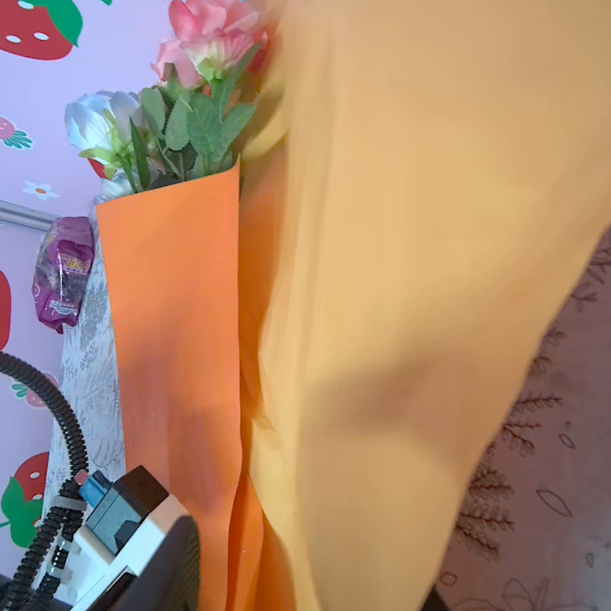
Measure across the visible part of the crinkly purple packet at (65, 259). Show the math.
Physical size: about 18.3 cm
Endpoints: (48, 325), (76, 217)
Size in the image = sqrt((76 - 48)^2 + (325 - 217)^2) = 112 px
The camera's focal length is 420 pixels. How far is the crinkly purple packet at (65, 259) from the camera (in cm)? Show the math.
Depth = focal length * physical size / size in the image = 420 * 18.3 / 112 = 68.6 cm
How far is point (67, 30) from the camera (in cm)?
50.2
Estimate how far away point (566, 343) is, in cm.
13.0
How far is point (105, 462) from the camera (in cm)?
49.3
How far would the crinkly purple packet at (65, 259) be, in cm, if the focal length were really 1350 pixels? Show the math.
Depth = focal length * physical size / size in the image = 1350 * 18.3 / 112 = 220.6 cm
